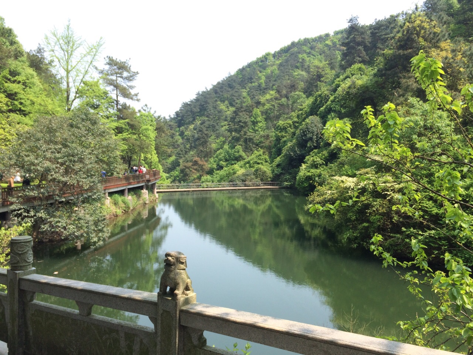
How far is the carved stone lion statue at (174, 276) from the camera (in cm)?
264.3
